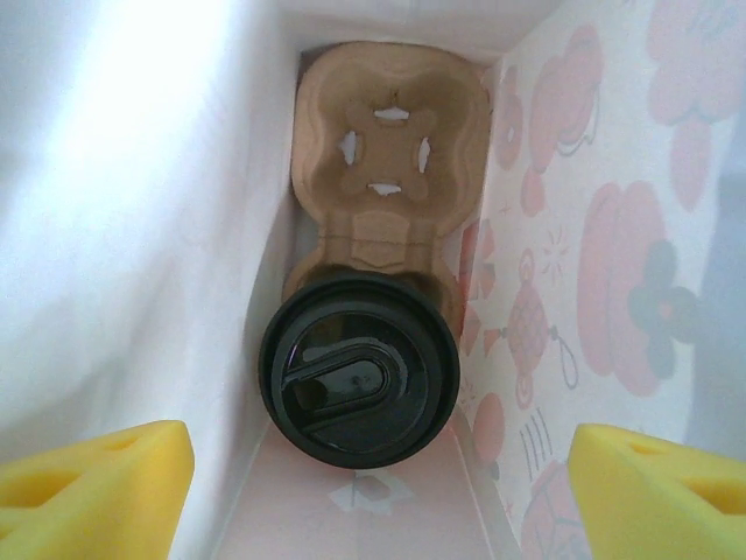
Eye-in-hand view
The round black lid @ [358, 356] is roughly 83 mm across.
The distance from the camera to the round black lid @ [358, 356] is 189 mm.
